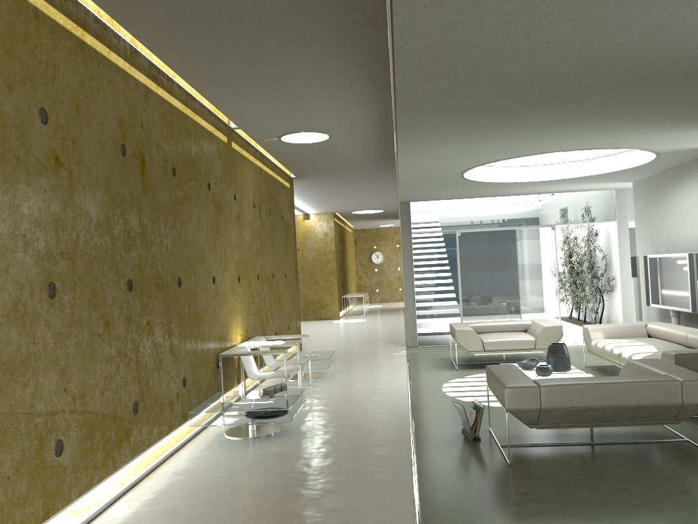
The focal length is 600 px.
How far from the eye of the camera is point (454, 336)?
859cm

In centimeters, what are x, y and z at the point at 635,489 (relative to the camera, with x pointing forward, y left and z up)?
(381, -180, -143)

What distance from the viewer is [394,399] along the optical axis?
680 centimetres

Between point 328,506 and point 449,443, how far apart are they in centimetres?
153

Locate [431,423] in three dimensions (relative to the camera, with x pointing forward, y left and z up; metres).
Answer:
(5.68, -0.78, -1.51)

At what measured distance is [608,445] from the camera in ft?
15.5

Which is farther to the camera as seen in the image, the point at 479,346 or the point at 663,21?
the point at 479,346

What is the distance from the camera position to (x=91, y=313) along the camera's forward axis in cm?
389

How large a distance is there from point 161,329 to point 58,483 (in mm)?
1724

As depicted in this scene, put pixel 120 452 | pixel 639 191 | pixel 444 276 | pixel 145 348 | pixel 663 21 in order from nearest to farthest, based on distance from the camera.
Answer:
pixel 663 21 < pixel 120 452 < pixel 145 348 < pixel 639 191 < pixel 444 276

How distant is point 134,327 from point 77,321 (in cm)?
79

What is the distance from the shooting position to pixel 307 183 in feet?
40.7

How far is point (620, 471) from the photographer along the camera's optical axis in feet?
13.6

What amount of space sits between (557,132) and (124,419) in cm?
460

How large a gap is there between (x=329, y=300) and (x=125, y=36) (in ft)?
46.9

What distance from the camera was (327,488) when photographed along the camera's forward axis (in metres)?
4.11

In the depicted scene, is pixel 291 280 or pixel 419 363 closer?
pixel 419 363

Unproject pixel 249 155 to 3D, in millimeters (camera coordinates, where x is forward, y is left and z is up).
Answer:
(8339, 1368, 1472)

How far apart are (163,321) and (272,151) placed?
4461mm

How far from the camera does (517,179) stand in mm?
9251

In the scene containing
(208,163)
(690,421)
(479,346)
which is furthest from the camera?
(479,346)

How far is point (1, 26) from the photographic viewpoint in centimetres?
314

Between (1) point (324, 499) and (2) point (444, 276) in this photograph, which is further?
(2) point (444, 276)
